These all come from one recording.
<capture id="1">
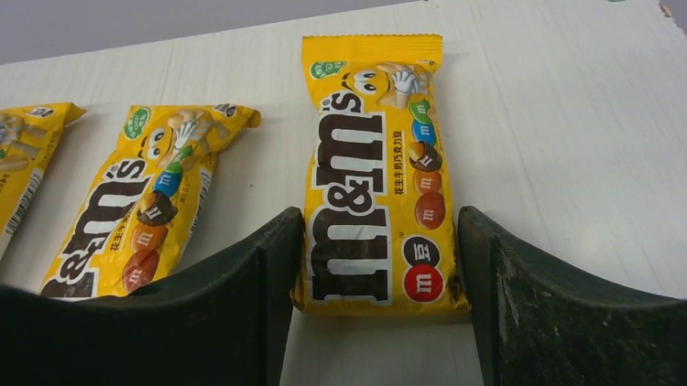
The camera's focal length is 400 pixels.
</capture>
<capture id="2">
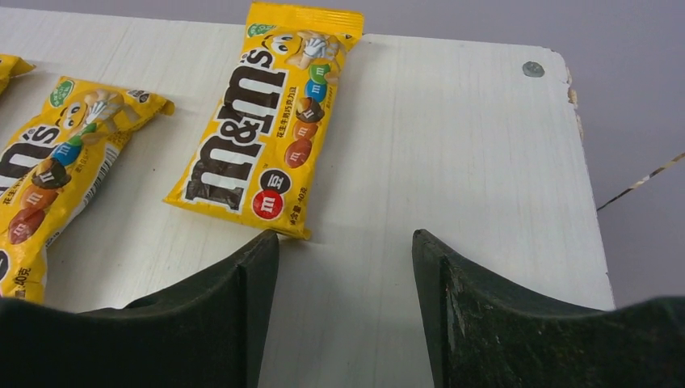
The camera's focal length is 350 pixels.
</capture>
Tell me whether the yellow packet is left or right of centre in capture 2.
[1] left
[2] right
1

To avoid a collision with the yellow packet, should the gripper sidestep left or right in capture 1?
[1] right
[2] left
1

